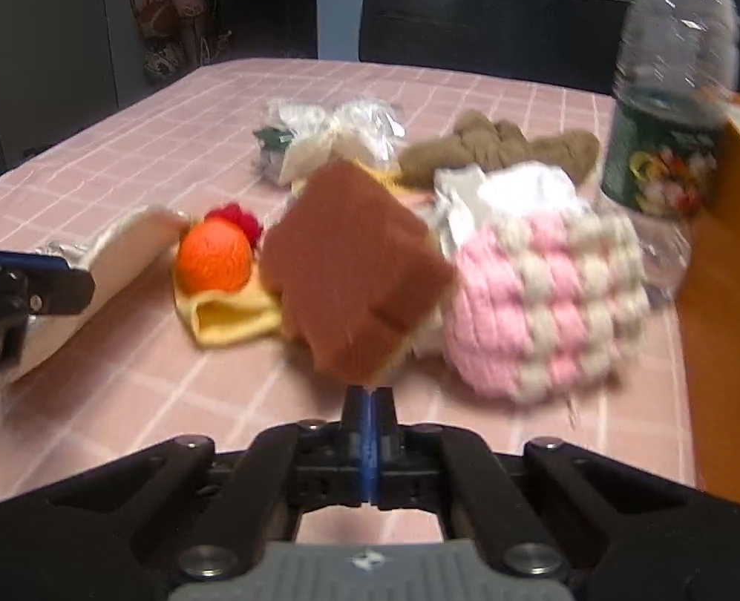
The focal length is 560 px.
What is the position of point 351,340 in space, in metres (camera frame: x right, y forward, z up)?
(-0.007, 0.206, -0.015)

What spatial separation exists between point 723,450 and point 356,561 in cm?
18.4

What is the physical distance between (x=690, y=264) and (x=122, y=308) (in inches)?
12.49

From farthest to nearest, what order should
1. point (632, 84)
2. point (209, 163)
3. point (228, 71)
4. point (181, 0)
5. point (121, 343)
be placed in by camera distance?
1. point (181, 0)
2. point (228, 71)
3. point (209, 163)
4. point (121, 343)
5. point (632, 84)

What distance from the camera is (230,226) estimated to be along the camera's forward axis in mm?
285

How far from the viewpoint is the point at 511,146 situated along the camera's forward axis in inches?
12.71

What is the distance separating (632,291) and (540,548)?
0.187m

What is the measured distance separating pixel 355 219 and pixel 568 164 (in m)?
0.178

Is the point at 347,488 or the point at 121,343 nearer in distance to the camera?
the point at 347,488

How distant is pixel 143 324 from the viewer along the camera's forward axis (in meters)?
0.281

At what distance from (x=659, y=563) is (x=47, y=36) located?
2.692m

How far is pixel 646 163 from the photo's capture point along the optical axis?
238 millimetres

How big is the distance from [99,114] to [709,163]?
110.19 inches

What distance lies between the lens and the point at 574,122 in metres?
0.535

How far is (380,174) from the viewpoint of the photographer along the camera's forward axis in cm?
36.4

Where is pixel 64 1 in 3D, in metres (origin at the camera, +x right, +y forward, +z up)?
(-1.405, 1.989, 1.343)

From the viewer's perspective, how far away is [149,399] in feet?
0.786

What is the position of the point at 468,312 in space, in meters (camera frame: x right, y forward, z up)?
(0.039, 0.217, -0.005)

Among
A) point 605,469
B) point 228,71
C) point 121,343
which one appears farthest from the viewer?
point 228,71

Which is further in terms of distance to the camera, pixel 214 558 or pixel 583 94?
pixel 583 94

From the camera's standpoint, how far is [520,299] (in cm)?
21.2

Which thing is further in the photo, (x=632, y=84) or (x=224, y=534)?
(x=632, y=84)

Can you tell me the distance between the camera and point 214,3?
2.646 meters
